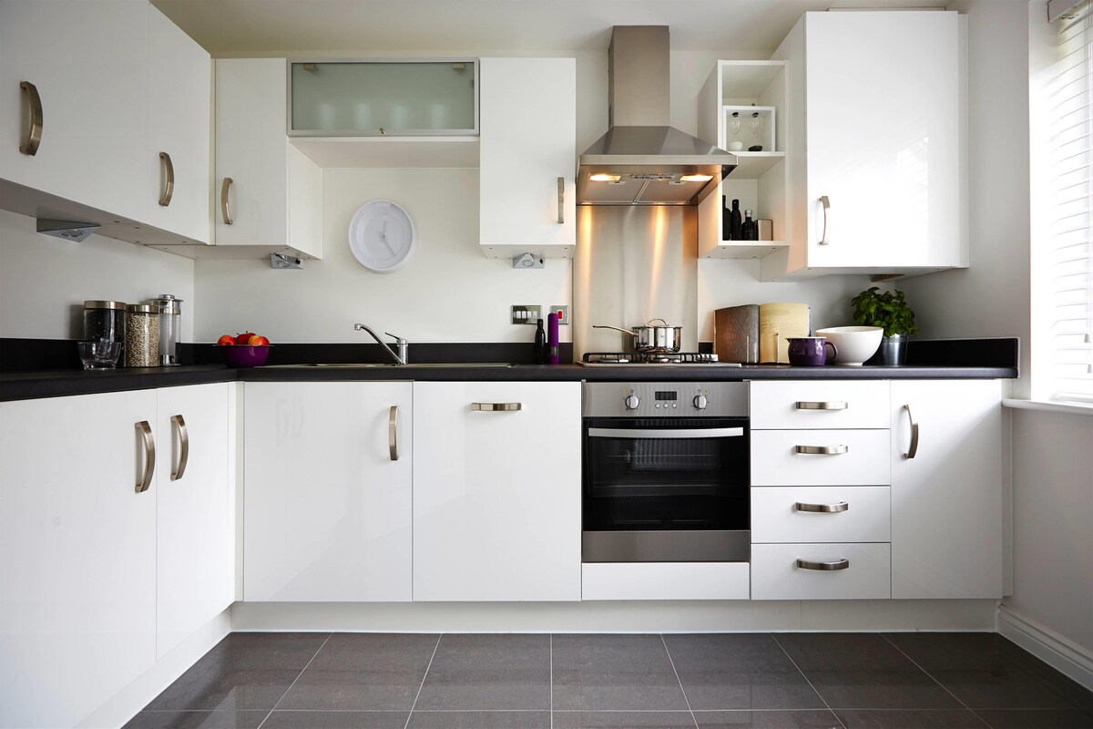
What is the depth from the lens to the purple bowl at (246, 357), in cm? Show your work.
Opposite edges: (215, 347), (270, 349)
True span across the line of sight ≈ 21.3 cm
Span in pixels = √((270 - 215)² + (349 - 347)²) = 55 px
Focal length ≈ 580 px
Depth = focal length · true span / span in pixels = 580 · 21.3 / 55 = 224.6 cm
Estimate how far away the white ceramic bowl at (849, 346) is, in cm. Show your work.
Opposite edges: (815, 334), (883, 334)
True span across the line of sight ≈ 26.8 cm
Span in pixels = 883 - 815 = 68 px
Depth = focal length · true span / span in pixels = 580 · 26.8 / 68 = 228.6 cm
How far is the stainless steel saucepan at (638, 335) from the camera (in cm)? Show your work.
Opposite edges: (592, 326), (682, 328)
True span across the line of sight ≈ 38.8 cm
Span in pixels = √((682 - 592)² + (328 - 326)²) = 90 px
Depth = focal length · true span / span in pixels = 580 · 38.8 / 90 = 250.0 cm
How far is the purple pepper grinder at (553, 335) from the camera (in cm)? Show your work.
Opposite edges: (553, 311), (553, 364)
True span across the line of sight ≈ 23.9 cm
Span in pixels = 364 - 311 = 53 px
Depth = focal length · true span / span in pixels = 580 · 23.9 / 53 = 261.5 cm
